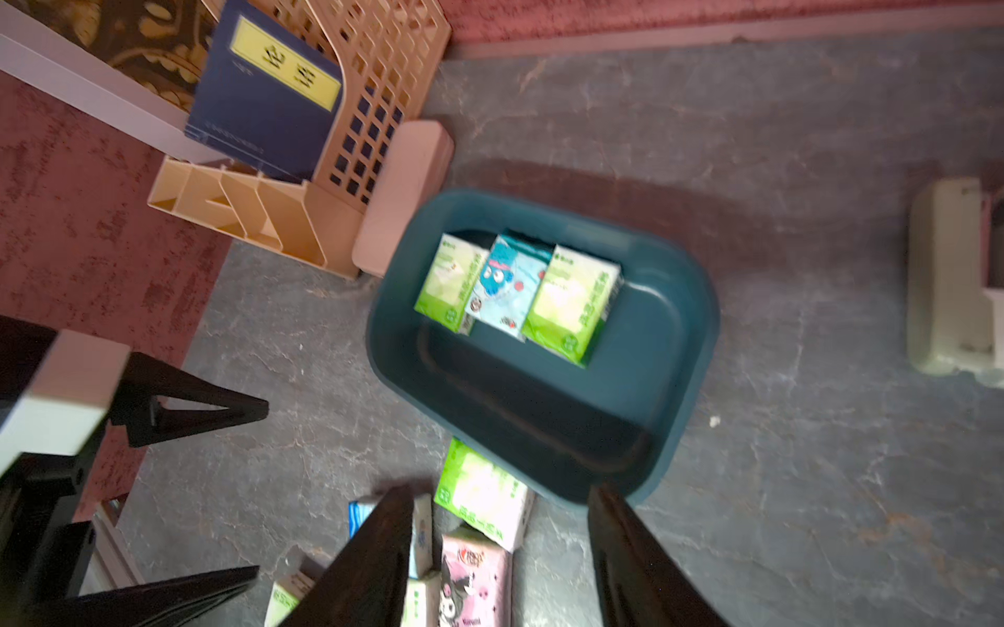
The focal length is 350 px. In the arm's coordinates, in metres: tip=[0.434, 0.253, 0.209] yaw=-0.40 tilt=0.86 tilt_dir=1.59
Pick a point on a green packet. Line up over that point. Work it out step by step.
Green packet: at (566, 318)
Where the gripper would land: (606, 455)
Offset right in the picture ≈ -0.017 m
Offset up in the picture ≈ 0.091 m
Picture right, in the arm's axes = (cos(yaw), sin(yaw)) = (cos(-0.40), sin(-0.40)) = (0.921, -0.389)
Picture up, in the arm's axes = (-sin(yaw), cos(yaw)) = (0.389, 0.921)
Move = offset right × picture right + offset up × picture up = -0.017 × (0.921, -0.389) + 0.091 × (0.389, 0.921) = (0.020, 0.090) m
Goal = tip + move = (0.434, 0.253) + (0.020, 0.090) = (0.454, 0.343) m
Length of the move = √(0.020² + 0.090²) = 0.092 m
Lined up already (within 0.02 m)? 0.092 ≥ 0.02, so no
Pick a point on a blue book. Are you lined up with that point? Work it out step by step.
Blue book: at (270, 90)
Where the gripper would land: (606, 455)
Offset right in the picture ≈ -0.283 m
Offset up in the picture ≈ 0.317 m
Picture right, in the arm's axes = (cos(yaw), sin(yaw)) = (cos(-0.40), sin(-0.40)) = (0.921, -0.389)
Picture up, in the arm's axes = (-sin(yaw), cos(yaw)) = (0.389, 0.921)
Move = offset right × picture right + offset up × picture up = -0.283 × (0.921, -0.389) + 0.317 × (0.389, 0.921) = (-0.137, 0.402) m
Goal = tip + move = (0.434, 0.253) + (-0.137, 0.402) = (0.297, 0.655) m
Length of the move = √((-0.137)² + 0.402²) = 0.425 m
Lined up (within 0.02 m)? 0.425 ≥ 0.02, so no
